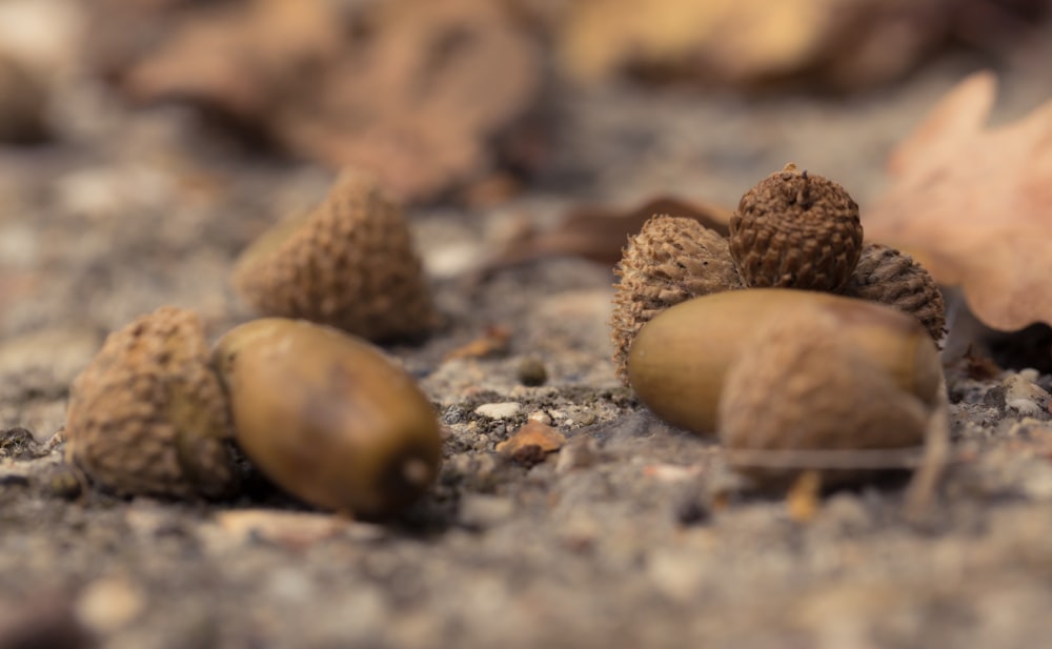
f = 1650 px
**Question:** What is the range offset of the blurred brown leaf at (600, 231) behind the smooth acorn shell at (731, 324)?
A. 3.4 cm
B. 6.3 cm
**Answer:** B. 6.3 cm

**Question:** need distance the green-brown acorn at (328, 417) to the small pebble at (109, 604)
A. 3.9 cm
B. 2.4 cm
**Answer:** B. 2.4 cm

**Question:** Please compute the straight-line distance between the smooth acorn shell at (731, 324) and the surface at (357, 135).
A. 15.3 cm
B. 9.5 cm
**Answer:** A. 15.3 cm

